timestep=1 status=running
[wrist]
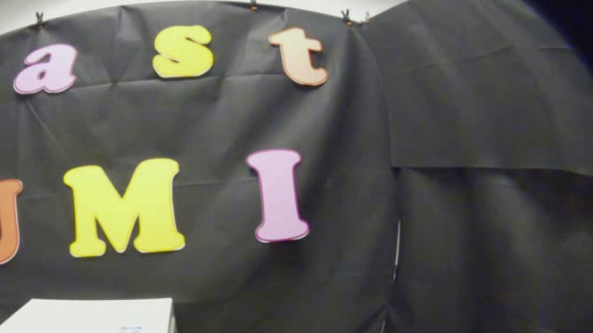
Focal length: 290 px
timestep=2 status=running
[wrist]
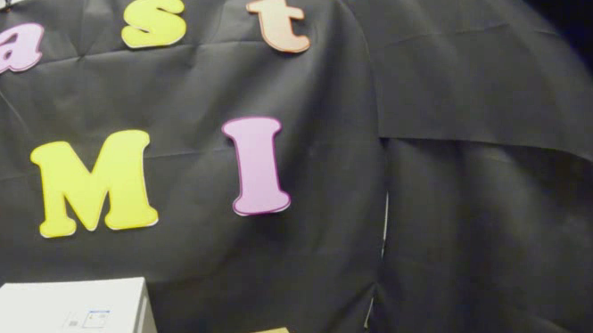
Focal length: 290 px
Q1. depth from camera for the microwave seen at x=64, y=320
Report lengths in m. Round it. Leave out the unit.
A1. 0.32

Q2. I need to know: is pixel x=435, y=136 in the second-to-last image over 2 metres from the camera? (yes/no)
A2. No

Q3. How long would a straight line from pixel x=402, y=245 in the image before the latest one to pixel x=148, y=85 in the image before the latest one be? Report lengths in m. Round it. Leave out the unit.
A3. 1.04

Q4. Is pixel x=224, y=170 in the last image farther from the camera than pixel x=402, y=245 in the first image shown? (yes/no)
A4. No

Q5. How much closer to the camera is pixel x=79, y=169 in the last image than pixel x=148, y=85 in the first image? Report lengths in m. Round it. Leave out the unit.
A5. 0.15

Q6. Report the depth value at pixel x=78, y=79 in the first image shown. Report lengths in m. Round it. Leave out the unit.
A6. 0.67

